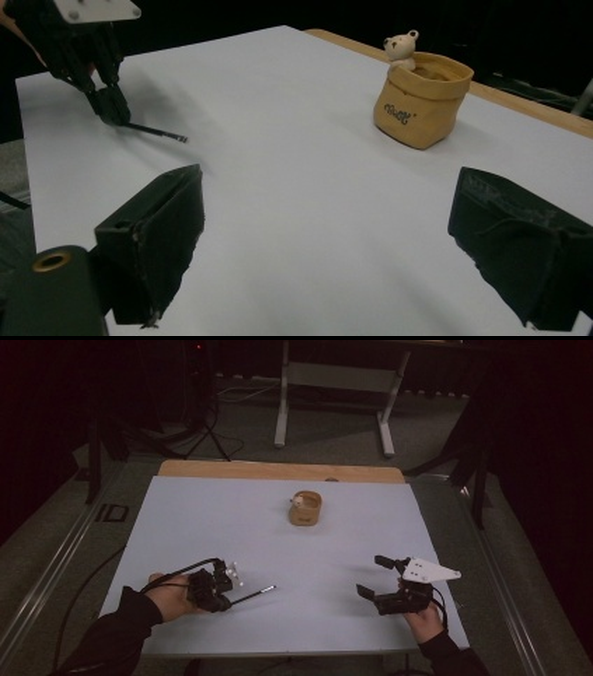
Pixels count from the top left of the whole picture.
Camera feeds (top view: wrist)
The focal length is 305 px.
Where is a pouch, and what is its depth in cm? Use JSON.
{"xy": [418, 101], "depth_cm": 28.8}
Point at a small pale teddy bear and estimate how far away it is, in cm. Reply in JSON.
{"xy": [400, 48], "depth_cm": 28.5}
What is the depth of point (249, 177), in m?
0.286
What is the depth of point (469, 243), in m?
0.087
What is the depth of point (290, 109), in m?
0.385
